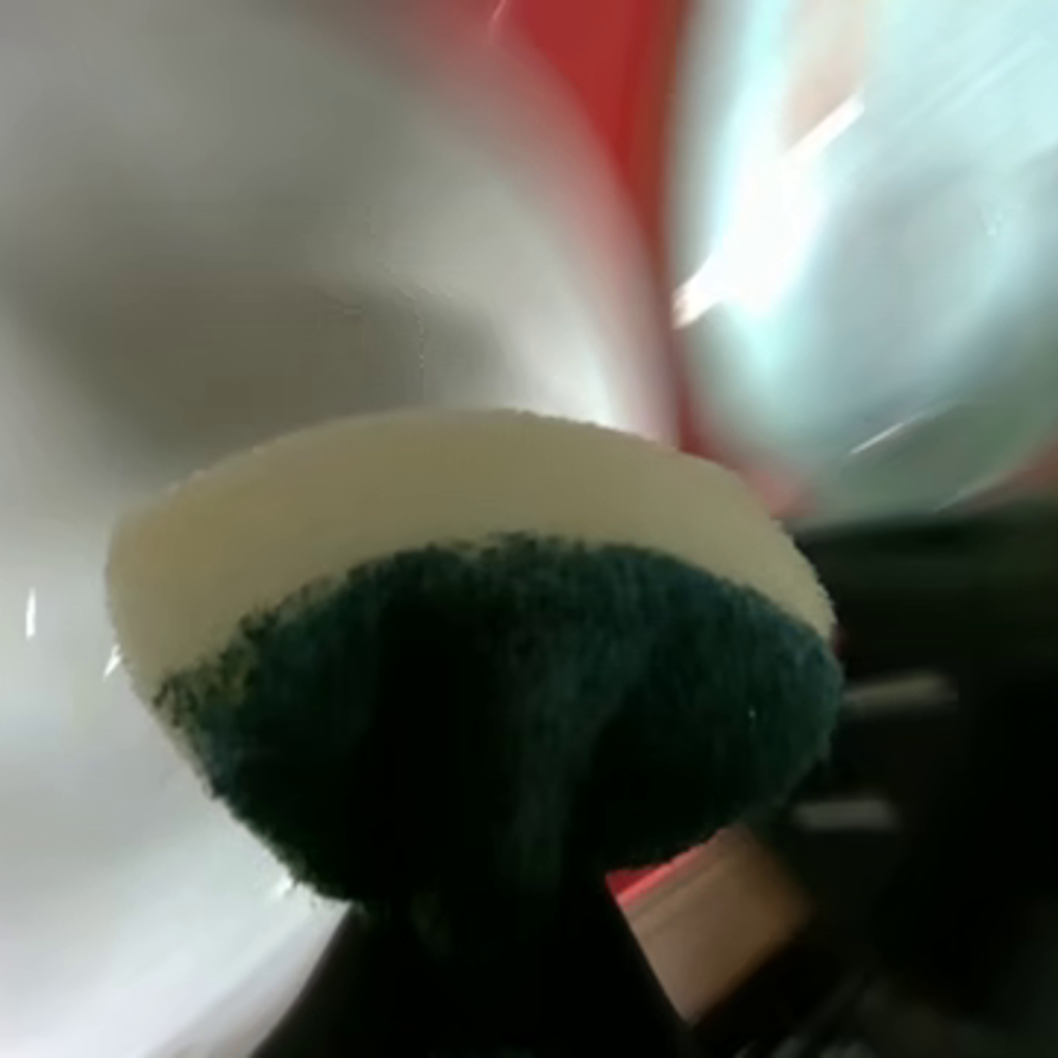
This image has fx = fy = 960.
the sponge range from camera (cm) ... 6
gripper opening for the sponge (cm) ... 5
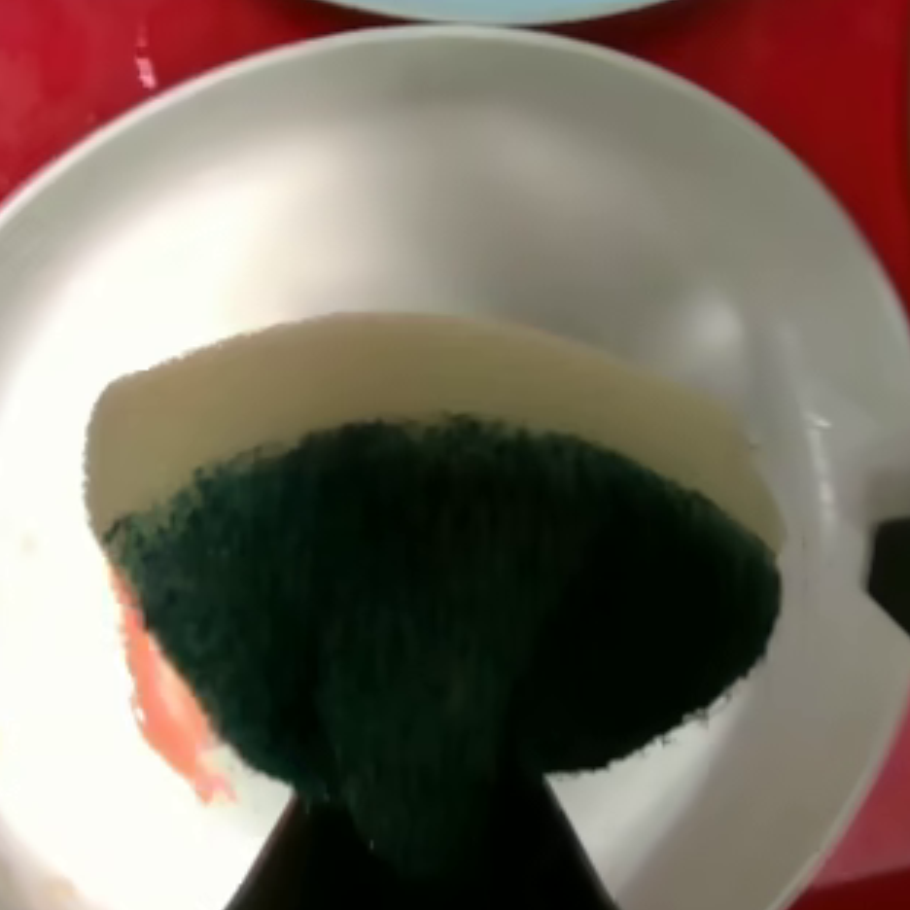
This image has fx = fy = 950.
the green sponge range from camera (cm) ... 7
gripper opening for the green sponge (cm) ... 4
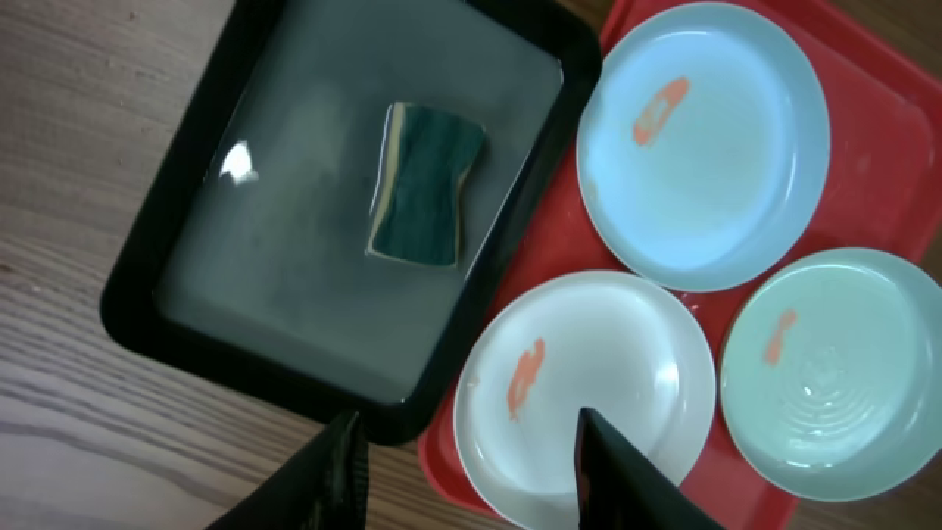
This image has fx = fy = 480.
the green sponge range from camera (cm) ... 27
